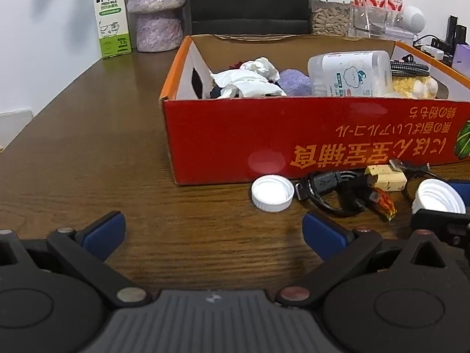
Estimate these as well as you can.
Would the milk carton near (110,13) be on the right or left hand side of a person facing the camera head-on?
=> Right.
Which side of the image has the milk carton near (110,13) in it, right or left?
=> Left.
